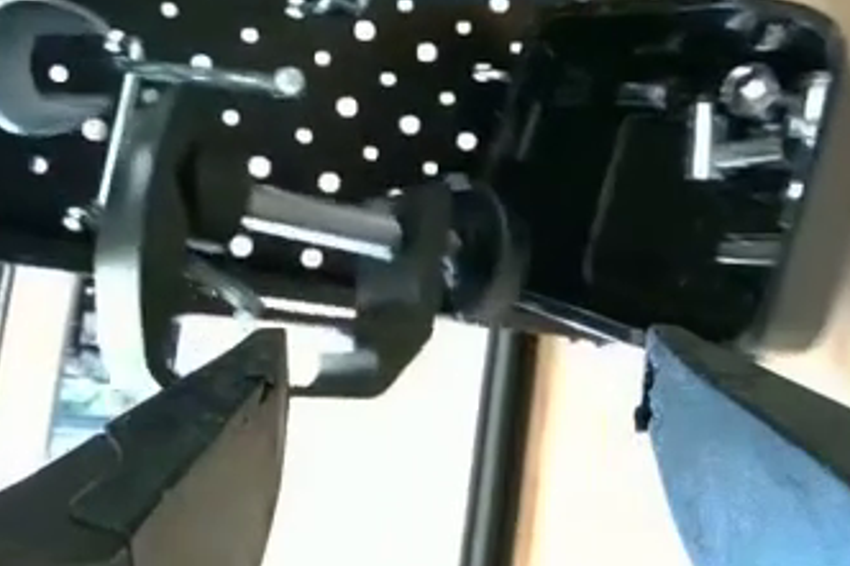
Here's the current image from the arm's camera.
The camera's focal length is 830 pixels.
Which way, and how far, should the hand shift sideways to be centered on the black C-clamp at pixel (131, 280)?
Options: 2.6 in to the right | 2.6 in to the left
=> 2.6 in to the left
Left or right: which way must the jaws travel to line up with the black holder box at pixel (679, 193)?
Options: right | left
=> right
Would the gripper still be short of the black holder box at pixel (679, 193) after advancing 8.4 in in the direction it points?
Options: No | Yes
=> No
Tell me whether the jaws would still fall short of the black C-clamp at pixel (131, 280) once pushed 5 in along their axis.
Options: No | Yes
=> No
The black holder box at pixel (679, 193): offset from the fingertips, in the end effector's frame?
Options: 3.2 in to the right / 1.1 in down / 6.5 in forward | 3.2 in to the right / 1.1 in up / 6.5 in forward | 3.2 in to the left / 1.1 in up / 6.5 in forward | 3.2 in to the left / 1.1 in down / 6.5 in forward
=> 3.2 in to the right / 1.1 in down / 6.5 in forward
